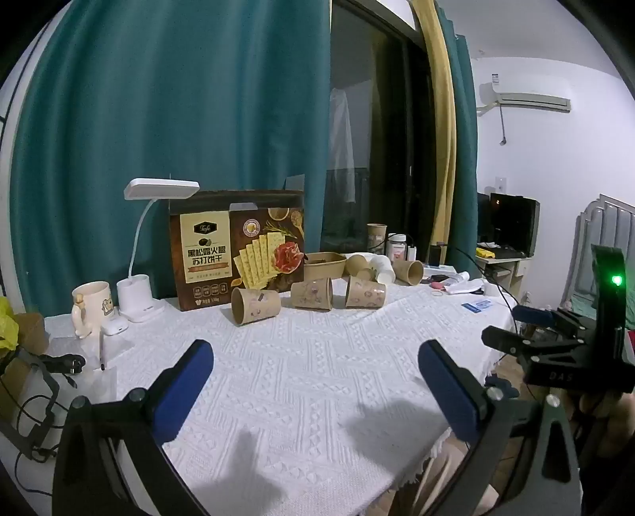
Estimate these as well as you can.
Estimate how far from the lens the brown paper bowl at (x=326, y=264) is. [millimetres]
707

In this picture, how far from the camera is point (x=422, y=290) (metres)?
0.641

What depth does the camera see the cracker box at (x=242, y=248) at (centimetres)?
53.9

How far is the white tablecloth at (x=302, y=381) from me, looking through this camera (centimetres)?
31.6

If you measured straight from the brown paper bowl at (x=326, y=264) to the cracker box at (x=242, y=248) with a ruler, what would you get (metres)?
0.261

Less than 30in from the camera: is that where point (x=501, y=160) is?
No

